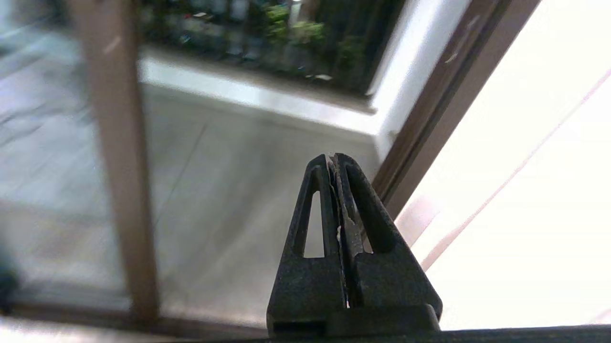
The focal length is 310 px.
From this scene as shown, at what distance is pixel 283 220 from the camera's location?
1605 mm
